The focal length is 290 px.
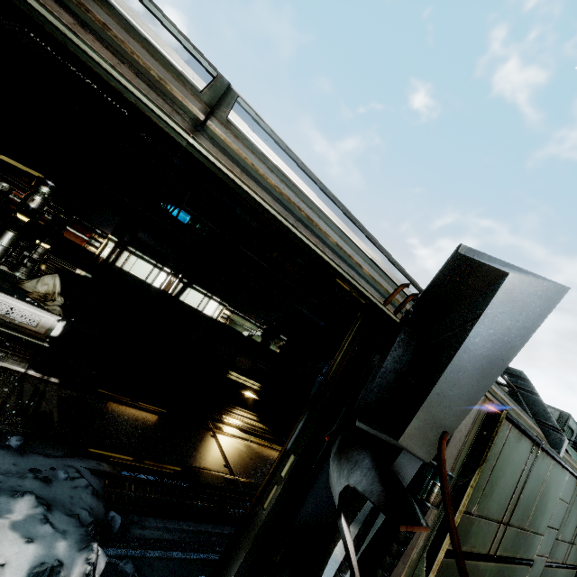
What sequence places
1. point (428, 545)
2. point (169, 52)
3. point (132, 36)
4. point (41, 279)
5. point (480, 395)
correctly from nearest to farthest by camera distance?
point (480, 395) < point (132, 36) < point (428, 545) < point (169, 52) < point (41, 279)

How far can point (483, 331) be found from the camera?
91 cm

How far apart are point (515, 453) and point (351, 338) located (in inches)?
104

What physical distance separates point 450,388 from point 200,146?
1395mm

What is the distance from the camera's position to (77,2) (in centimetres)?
125

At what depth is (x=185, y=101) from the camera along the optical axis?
1.51 m

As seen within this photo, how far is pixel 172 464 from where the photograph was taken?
4.46 meters

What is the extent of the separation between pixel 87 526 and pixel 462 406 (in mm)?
2945

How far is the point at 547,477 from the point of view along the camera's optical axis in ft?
12.6

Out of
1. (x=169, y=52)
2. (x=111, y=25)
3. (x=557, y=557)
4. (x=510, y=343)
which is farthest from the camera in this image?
(x=557, y=557)

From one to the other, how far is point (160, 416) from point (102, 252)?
4.97 meters

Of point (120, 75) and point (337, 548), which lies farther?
point (337, 548)

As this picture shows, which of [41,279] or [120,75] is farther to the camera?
[41,279]

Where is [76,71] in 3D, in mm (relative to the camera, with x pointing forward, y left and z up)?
(4738, 3487, 3561)

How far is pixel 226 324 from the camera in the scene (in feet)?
33.4

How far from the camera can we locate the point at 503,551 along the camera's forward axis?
3457mm

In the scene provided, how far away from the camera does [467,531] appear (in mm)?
2855

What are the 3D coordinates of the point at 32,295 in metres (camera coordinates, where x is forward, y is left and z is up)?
(6.48, 5.74, -0.15)

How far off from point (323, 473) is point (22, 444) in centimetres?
352

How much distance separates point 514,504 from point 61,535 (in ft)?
14.9

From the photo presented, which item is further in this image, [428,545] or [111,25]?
[428,545]

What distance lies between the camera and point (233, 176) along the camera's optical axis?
1.38 metres

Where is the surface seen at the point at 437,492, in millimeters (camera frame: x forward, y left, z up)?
(1149, -594, -814)
